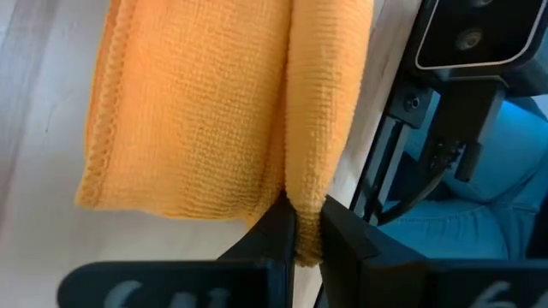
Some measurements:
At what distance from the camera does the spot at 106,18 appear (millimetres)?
Roughly 84 millimeters
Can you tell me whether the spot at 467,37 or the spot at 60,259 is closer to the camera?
The spot at 60,259
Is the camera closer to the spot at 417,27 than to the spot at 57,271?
No
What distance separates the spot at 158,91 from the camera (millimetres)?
Roughly 93 millimeters
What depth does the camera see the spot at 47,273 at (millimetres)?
Roughly 91 millimeters
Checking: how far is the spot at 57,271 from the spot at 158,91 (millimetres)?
Roughly 70 millimeters
